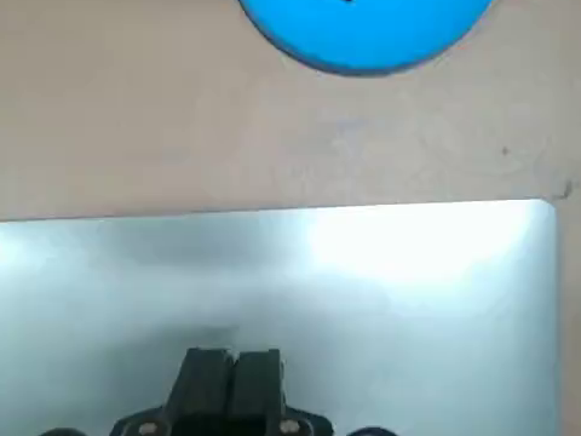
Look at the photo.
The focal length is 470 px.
the spot at <529, 294> distance to camera: 238 mm
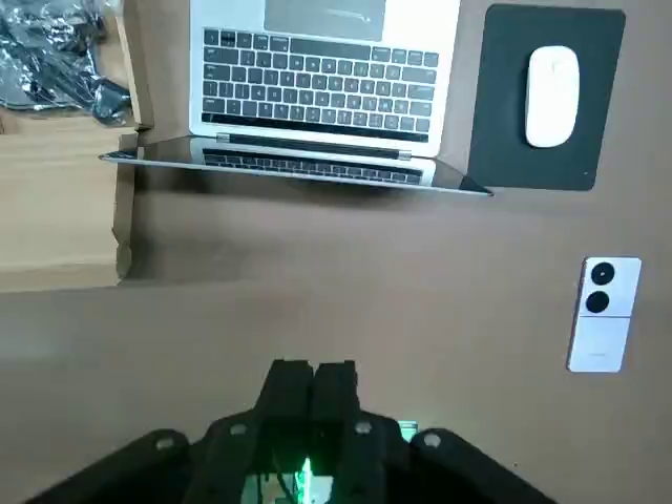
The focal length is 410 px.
the spot at <642, 274> distance to camera: 541 mm
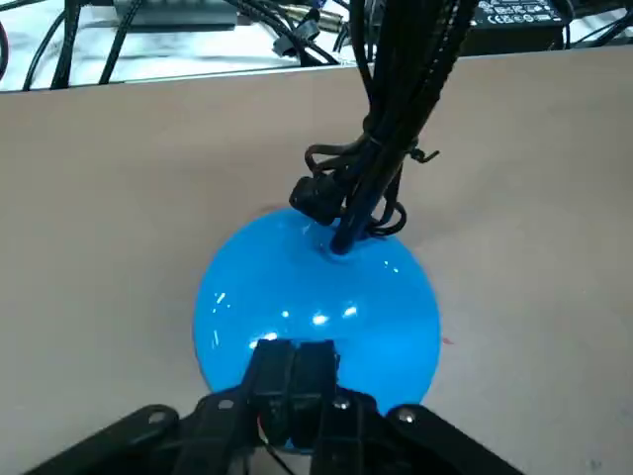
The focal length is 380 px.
the spot at <576, 345> distance to camera: 244 mm
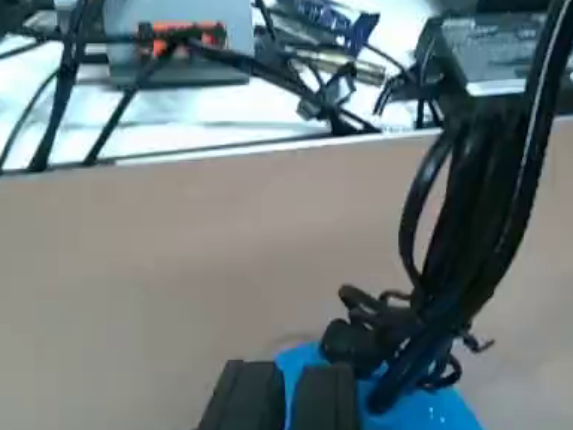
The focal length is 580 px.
the spot at <142, 242> distance to camera: 319 mm
